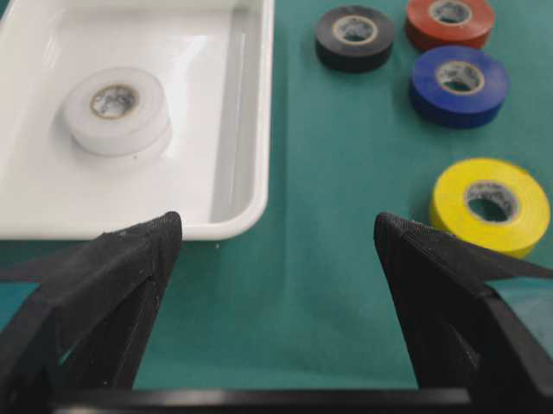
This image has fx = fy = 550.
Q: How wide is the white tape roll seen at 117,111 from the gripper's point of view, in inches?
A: 2.9 in.
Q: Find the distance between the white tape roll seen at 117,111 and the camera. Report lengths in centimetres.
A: 43.2 cm.
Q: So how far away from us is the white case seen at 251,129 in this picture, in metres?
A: 0.388 m.
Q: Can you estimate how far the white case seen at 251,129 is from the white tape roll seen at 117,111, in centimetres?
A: 11.7 cm.
